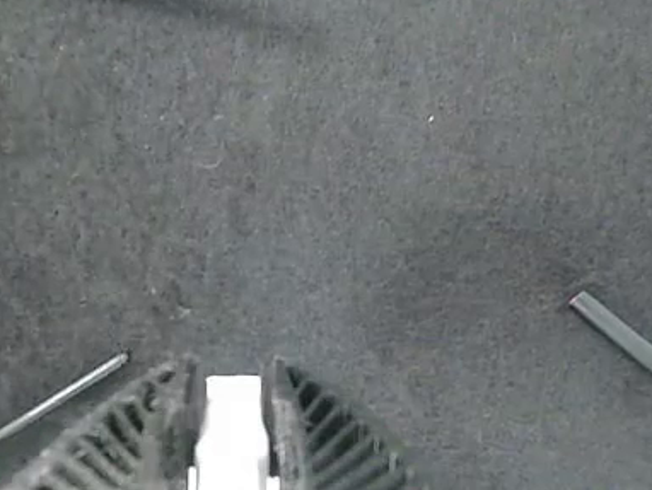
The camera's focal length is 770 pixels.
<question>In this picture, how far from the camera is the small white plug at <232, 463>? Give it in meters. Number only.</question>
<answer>0.117</answer>
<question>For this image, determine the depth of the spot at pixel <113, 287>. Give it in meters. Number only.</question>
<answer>0.181</answer>
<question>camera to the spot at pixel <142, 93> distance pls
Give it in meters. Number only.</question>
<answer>0.178</answer>
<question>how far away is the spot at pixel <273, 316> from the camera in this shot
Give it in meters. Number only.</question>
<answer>0.182</answer>
